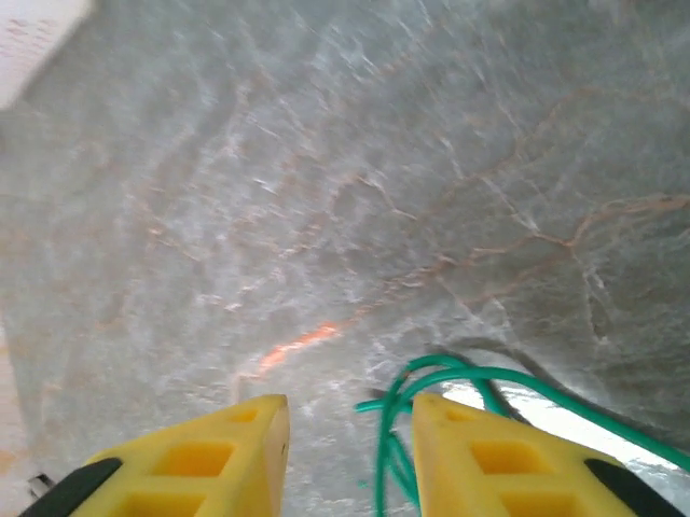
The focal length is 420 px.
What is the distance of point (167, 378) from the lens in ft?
0.80

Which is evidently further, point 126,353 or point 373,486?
point 126,353

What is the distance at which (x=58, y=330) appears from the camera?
36.9cm

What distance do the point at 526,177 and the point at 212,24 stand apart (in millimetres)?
139

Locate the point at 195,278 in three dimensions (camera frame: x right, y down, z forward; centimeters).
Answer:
(-7.5, 1.1, 20.5)

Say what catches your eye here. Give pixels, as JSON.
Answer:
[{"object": "green cables", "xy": [432, 376]}]

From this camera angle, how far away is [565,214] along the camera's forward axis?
0.10m

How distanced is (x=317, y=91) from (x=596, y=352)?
110 mm

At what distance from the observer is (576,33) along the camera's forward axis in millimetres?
90

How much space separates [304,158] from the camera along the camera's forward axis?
146mm

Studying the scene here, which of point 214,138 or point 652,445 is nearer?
point 652,445

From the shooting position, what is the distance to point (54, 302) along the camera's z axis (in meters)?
0.36

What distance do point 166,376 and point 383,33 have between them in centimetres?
21.7

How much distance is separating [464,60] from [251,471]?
0.10 m

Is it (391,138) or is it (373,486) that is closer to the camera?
(391,138)

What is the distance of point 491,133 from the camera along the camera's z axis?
0.10 meters

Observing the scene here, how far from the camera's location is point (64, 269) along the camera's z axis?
33.3 cm

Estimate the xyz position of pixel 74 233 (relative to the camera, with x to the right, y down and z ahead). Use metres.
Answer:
(-0.201, -0.016, 0.305)
